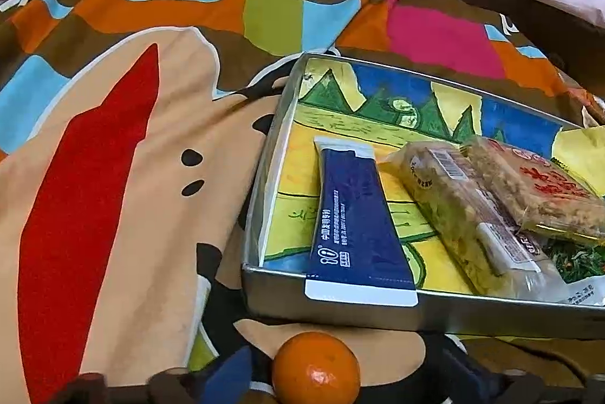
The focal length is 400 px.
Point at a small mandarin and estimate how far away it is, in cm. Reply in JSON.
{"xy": [316, 376], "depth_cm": 13.2}
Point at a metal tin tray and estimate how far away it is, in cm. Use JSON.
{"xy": [453, 313], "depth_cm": 17.2}
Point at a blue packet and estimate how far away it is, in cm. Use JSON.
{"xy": [358, 231], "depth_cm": 18.1}
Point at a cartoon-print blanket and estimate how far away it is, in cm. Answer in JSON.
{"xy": [73, 205], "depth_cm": 16.1}
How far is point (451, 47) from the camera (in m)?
0.372
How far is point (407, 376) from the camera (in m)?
0.160
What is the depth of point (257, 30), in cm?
30.3
